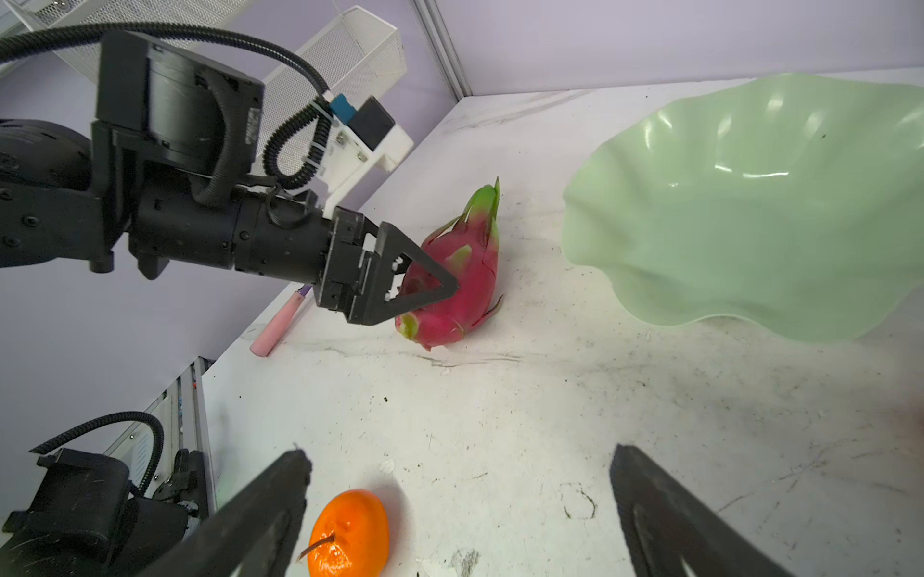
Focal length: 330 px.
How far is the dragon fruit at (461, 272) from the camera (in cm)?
32.6
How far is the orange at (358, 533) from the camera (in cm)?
24.4
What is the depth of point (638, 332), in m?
0.259
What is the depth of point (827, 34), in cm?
32.0
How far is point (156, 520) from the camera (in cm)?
29.7
